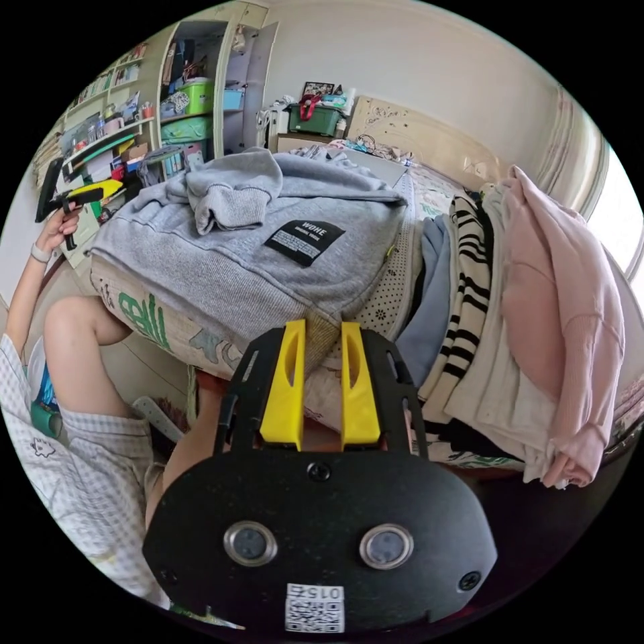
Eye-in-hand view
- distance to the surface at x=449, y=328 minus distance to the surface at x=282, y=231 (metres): -0.034
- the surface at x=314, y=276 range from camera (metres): 0.182
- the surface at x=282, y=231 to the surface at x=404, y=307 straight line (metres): 0.163
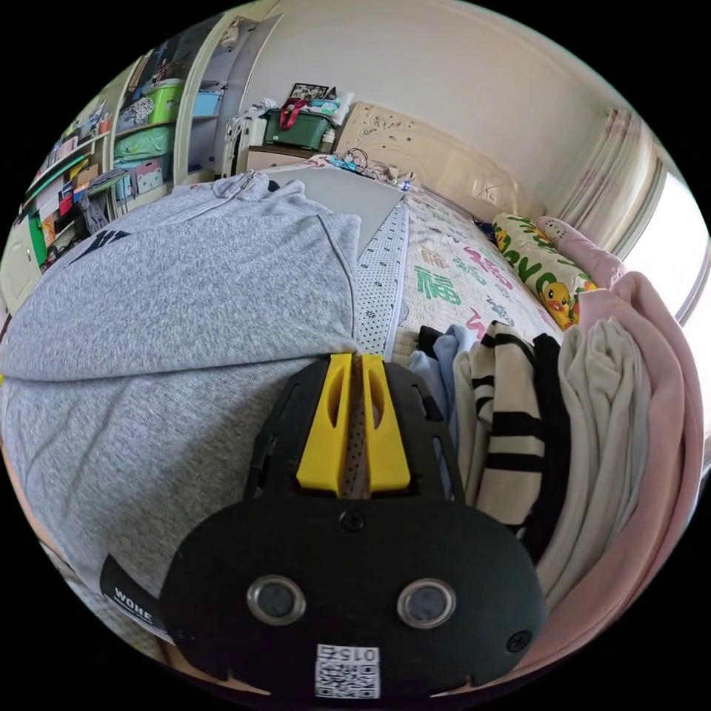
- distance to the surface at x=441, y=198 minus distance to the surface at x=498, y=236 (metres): 0.348
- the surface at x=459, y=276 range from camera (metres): 0.448
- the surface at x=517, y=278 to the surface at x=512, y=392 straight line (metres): 1.100
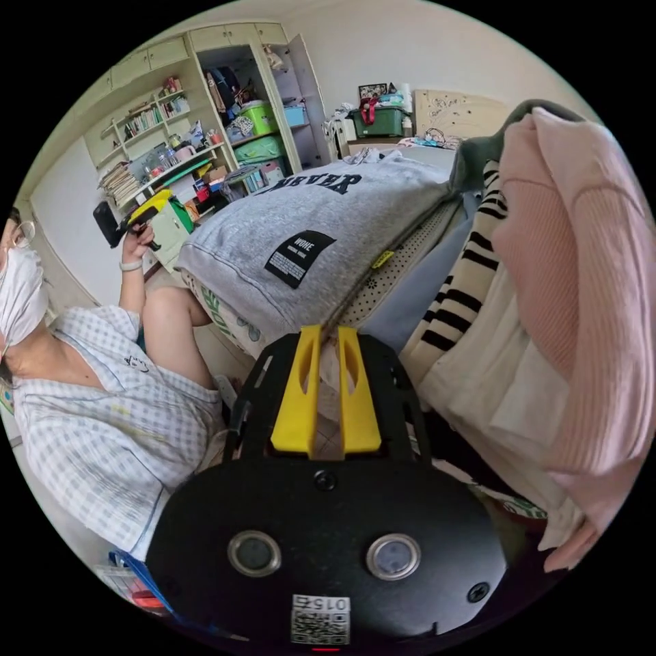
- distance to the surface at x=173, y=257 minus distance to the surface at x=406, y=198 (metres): 1.314
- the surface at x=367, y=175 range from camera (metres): 0.380
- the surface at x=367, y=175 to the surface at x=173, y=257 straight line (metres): 2.123
